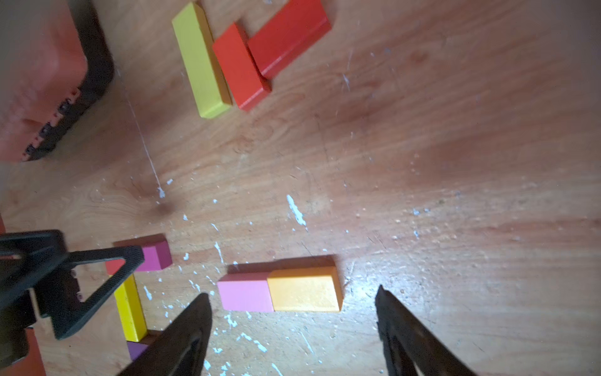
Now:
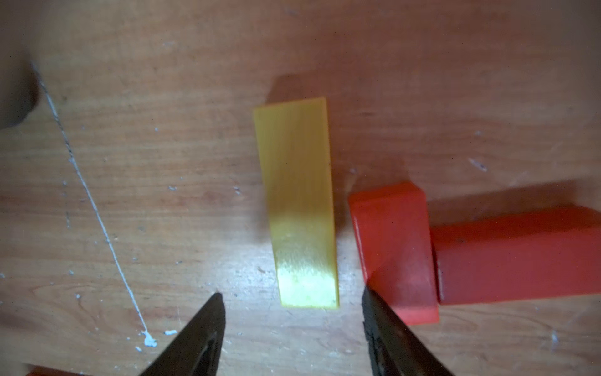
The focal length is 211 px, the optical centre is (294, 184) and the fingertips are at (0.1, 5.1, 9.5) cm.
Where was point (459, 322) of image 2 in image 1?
[294, 97]
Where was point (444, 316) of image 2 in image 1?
[285, 97]
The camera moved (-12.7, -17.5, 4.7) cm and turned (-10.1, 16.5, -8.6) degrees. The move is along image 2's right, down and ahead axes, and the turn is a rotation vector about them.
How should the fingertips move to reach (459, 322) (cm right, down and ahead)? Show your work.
In image 1: (294, 97)
Lens distortion: small
Without the rotation = (294, 97) rotated by (10.1, -16.5, 8.6) degrees = (247, 42)
Parallax in y = 42 - 322 = -280 px
Pixels from centre = 42 - 184 = -142 px
Depth = (focal length · move down - pixels from centre · move ahead) / parallax = (211 · (-17.5) - (-142) · 4.7) / (-280) = (-3692.5 - (-667.4)) / (-280) = -3025.1 / (-280) = 10.8 cm
Right of the camera ≈ 8.4 cm
Down from the camera ≈ 6.6 cm
From the fingertips = (right, down, depth) - fingertips = (8.4, 6.6, 10.8) - (0.1, 5.1, 9.5) = (8.3, 1.5, 1.3) cm
Would closing now pinch that exact spot? no
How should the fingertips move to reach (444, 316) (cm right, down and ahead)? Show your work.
In image 1: (285, 97)
Lens distortion: small
Without the rotation = (285, 97) rotated by (10.1, -16.5, 8.6) degrees = (236, 38)
Parallax in y = 38 - 316 = -278 px
Pixels from centre = 38 - 184 = -146 px
Depth = (focal length · move down - pixels from centre · move ahead) / parallax = (211 · (-17.5) - (-146) · 4.7) / (-278) = (-3692.5 - (-686.2)) / (-278) = -3006.3 / (-278) = 10.8 cm
Right of the camera ≈ 7.7 cm
Down from the camera ≈ 6.3 cm
From the fingertips = (right, down, depth) - fingertips = (7.7, 6.3, 10.8) - (0.1, 5.1, 9.5) = (7.6, 1.2, 1.3) cm
Would closing now pinch that exact spot? no
